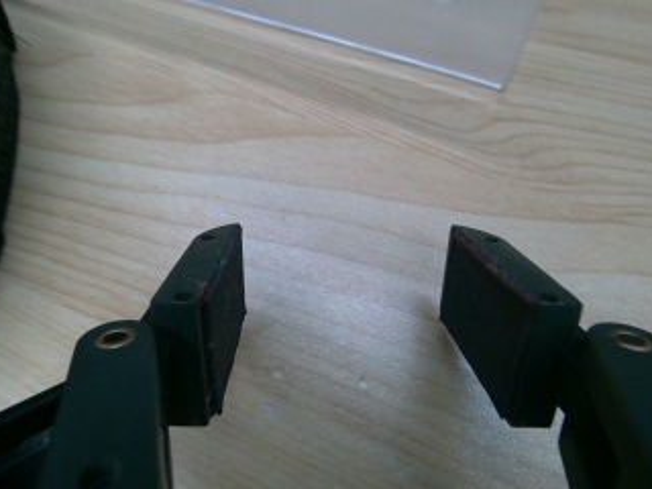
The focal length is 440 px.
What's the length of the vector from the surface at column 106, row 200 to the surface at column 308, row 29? roughly 10.1 cm
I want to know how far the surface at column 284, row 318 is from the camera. roughly 11.7 cm
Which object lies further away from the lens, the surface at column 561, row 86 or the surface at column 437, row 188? the surface at column 561, row 86
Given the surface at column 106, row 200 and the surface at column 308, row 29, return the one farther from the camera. the surface at column 308, row 29
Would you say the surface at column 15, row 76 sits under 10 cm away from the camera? no
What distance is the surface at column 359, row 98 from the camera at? roughly 15.6 cm
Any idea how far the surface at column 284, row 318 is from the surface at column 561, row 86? roughly 12.9 cm
